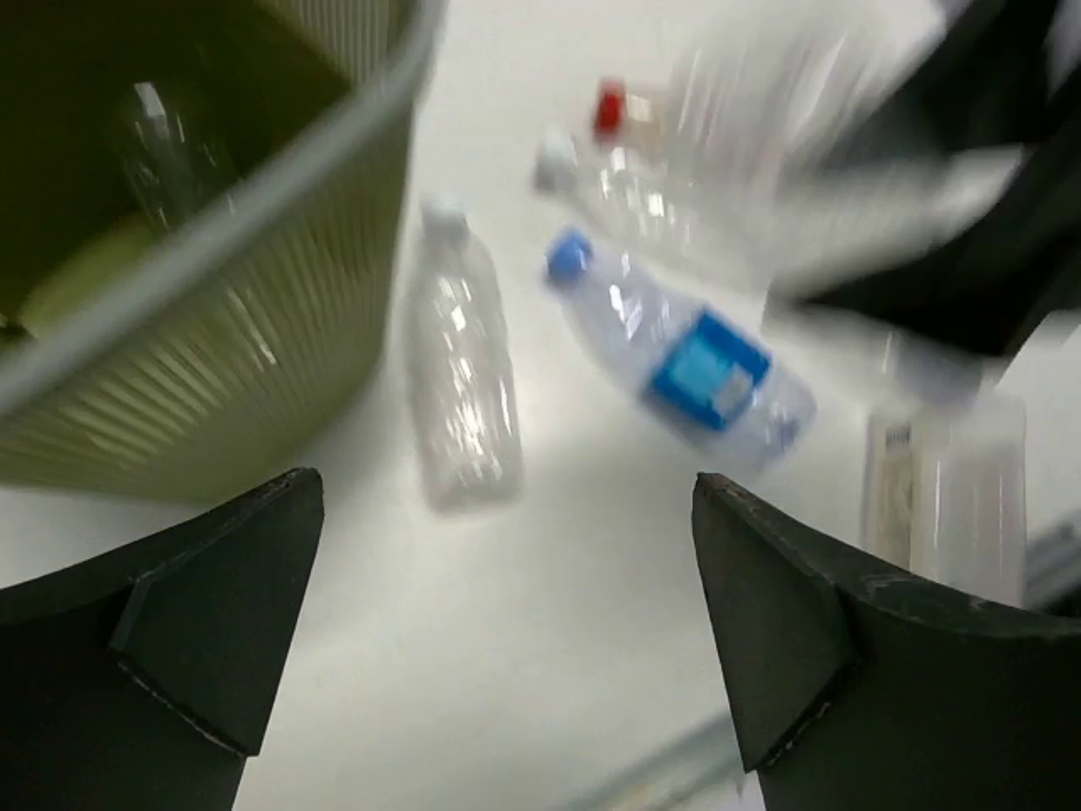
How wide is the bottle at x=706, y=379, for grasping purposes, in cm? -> Just about 8.3 cm.
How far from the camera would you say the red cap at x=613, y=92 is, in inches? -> It's about 21.1 in away.
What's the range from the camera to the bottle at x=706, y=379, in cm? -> 46.7 cm or so.
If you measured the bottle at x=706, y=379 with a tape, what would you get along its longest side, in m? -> around 0.244 m
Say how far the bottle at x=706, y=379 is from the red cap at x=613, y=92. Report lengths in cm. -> 25.3 cm or so.
